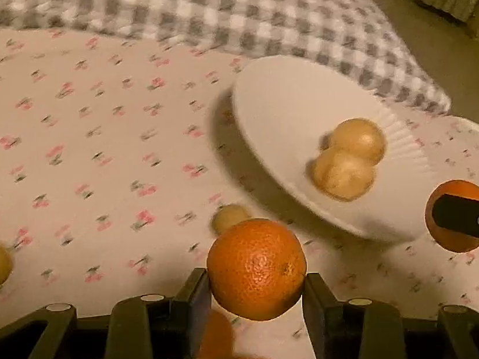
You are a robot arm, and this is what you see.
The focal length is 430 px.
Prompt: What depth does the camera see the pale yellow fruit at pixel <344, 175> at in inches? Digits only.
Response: 13.3

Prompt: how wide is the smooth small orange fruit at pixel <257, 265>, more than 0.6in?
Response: Yes.

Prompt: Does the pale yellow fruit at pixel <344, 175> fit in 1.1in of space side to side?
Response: No.

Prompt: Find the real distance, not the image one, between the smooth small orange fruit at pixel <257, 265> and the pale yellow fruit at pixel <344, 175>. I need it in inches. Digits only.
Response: 8.3

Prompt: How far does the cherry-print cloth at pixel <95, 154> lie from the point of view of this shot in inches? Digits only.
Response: 12.8

